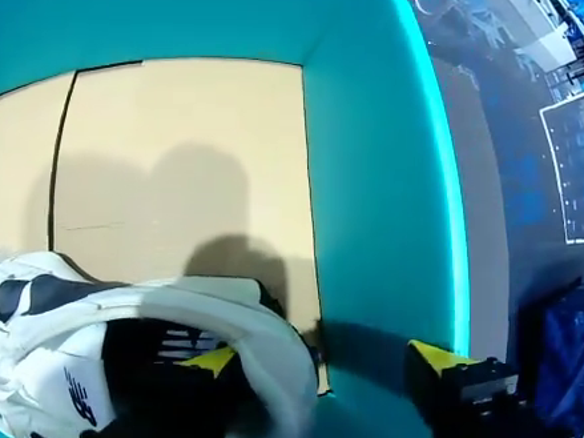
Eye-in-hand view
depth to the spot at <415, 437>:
94 mm
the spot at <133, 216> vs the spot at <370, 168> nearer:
the spot at <370, 168>
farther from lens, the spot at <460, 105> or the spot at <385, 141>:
the spot at <460, 105>
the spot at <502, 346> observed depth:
270 mm
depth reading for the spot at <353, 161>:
152 mm
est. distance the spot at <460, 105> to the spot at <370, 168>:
282 mm
